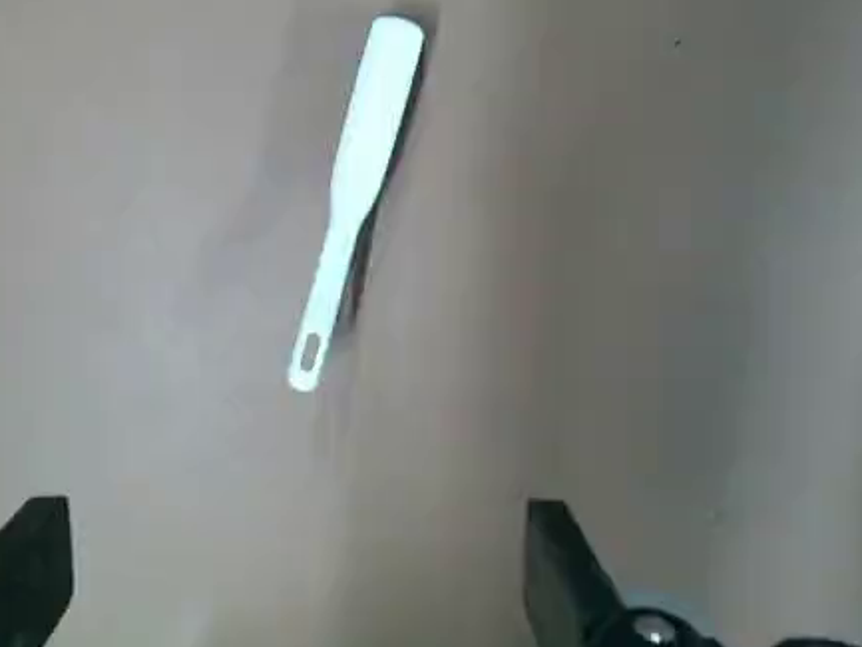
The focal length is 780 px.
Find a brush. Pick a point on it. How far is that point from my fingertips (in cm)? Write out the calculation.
Where the fingertips would meet: pixel (303, 512), depth ≈ 15.6 cm
Brush: pixel (357, 184), depth ≈ 57.4 cm
Ahead = object depth - fingertip depth = 57.4 - 15.6 = 41.8 cm
Right of the fingertips ≈ 1.8 cm
Down from the fingertips ≈ -10.8 cm
Distance = sqrt(ahead^2 + right^2 + down^2) = sqrt(41.8^2 + 1.8^2 + (-10.8)^2) = 43.2 cm
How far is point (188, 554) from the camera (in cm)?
66.4
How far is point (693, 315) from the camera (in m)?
0.621
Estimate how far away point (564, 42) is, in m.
0.592
